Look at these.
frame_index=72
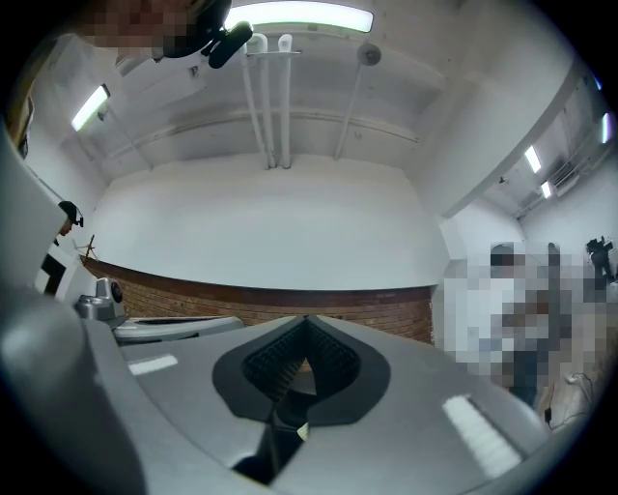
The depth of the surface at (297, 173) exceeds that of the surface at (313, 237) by 0.29 meters.
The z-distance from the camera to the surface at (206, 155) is 1.63 meters.
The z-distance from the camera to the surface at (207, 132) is 1.33 meters.
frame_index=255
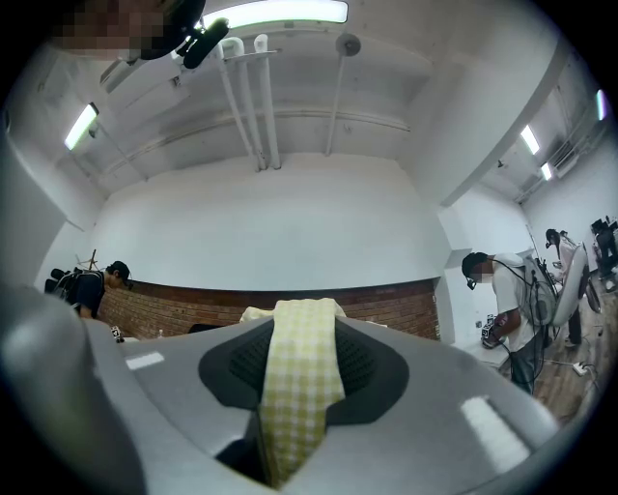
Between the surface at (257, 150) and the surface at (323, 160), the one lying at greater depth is the surface at (323, 160).
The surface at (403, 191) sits 1.57 meters from the camera.
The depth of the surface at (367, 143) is 1.62 meters.
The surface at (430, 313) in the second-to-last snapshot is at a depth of 1.24 meters.
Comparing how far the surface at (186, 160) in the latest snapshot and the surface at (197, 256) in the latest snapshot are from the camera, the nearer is the surface at (197, 256) in the latest snapshot.
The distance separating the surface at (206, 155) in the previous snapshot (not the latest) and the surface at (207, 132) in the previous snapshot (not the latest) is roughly 0.39 meters.
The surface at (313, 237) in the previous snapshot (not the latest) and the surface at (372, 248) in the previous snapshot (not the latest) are 0.58 meters apart.
